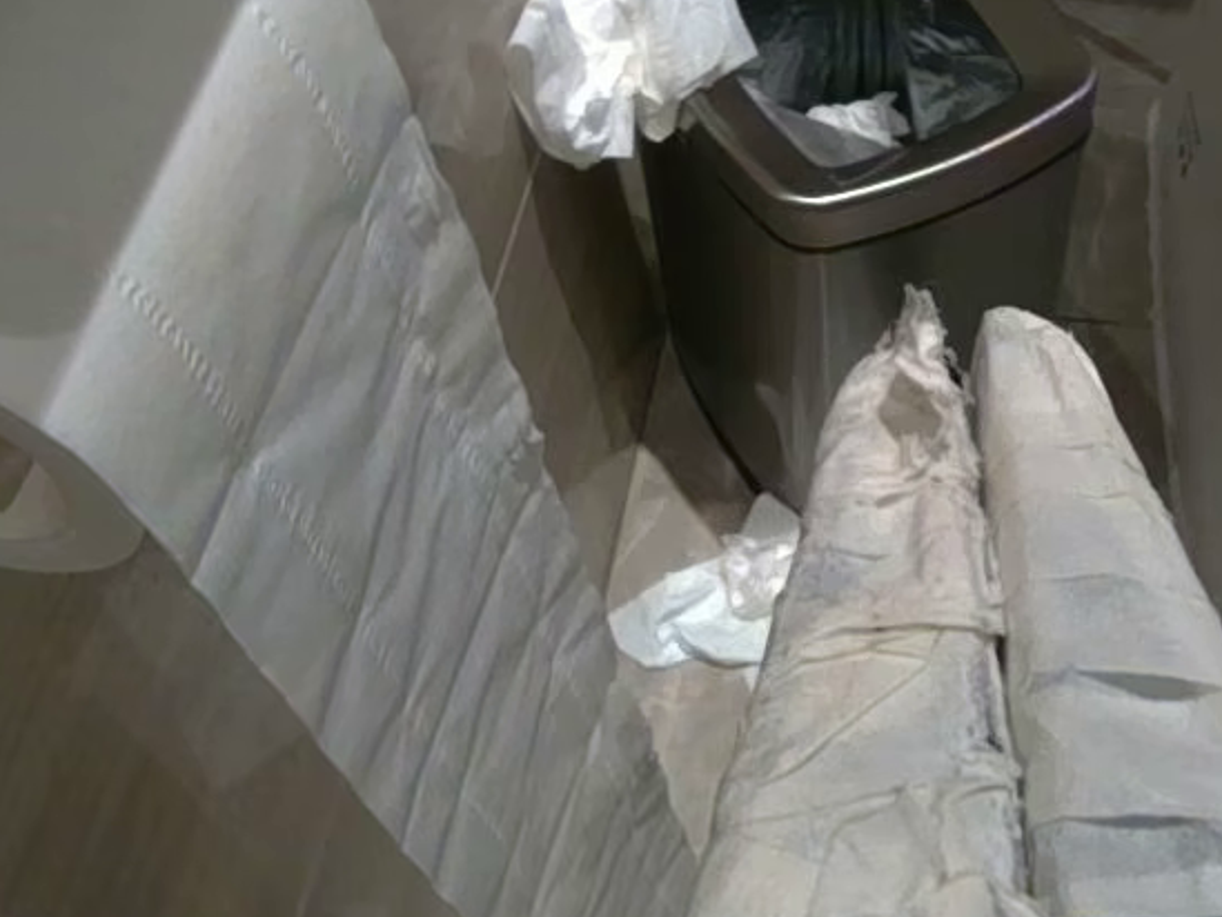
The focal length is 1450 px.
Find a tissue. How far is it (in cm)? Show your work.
Pixel: (631, 36)
Edge pixels: (512, 91), (739, 13)
Apparent span = √((739 - 512)² + (91 - 13)²) = 240 px
Real span ≈ 10.6 cm
Depth = focal length · real span / apparent span = 1450 · 10.6 / 240 = 64.0 cm
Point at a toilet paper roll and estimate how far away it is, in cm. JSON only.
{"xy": [105, 232], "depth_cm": 19.5}
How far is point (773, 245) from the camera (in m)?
0.651
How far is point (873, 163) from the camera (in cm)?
63.4
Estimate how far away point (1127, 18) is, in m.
1.166
